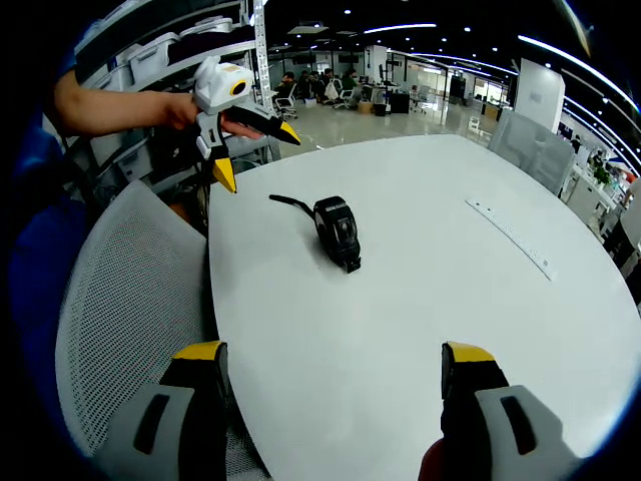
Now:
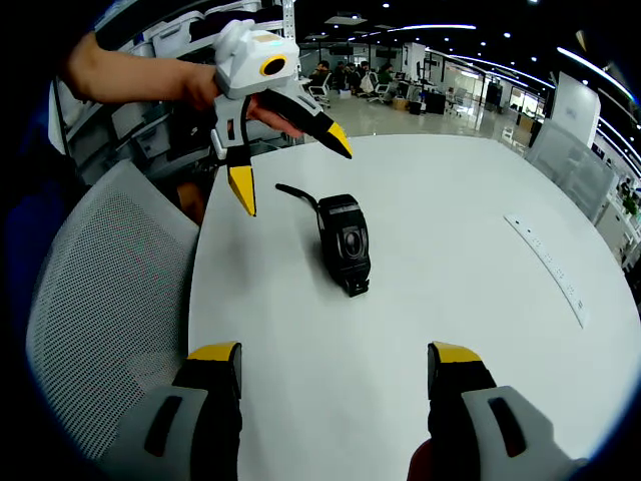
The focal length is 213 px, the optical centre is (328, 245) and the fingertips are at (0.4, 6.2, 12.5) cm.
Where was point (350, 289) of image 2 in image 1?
[347, 267]
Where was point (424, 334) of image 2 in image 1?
[415, 307]
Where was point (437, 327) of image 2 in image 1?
[424, 301]
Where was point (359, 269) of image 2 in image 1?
[351, 250]
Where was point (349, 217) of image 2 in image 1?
[341, 212]
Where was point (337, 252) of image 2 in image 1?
[334, 238]
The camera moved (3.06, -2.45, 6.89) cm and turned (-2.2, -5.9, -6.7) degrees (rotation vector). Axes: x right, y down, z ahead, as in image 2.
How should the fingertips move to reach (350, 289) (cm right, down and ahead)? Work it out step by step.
Same point in image 1: (347, 267)
Lens distortion: small
Corrected for the turn = (347, 267) rotated by (2.2, 5.9, 6.7) degrees = (367, 262)
Shift in y = 262 - 289 = -27 px
Pixels from centre = 262 - 245 = 17 px
Depth = (focal length * move down - pixels from centre * move ahead) / shift = (213 * (-2.45) - 17 * 6.89) / (-27) = (-521.85 - 117.13) / (-27) = -638.98 / (-27) = 23.7 cm
Right of the camera = (x - centre x) * depth / focal length = (350 - 328) * 23.7 / 213 = 2.4 cm
Down from the camera = (y - centre y) * depth / focal length = (289 - 245) * 23.7 / 213 = 4.9 cm
Offset = (right, down, depth) - fingertips = (2.4, 4.9, 23.7) - (0.4, 6.2, 12.5) = (2.0, -1.3, 11.2) cm
Between the fingers? no
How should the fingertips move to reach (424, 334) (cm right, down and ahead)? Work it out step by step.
Same point in image 1: (415, 307)
Lens distortion: too large to triangulate
Depth by eye: about 20.0 cm
Right of the camera: about 10.4 cm
Down from the camera: about 9.6 cm
Offset = (right, down, depth) - fingertips = (10.4, 9.6, 20.0) - (0.4, 6.2, 12.5) = (10.0, 3.4, 7.5) cm
Between the fingers? no
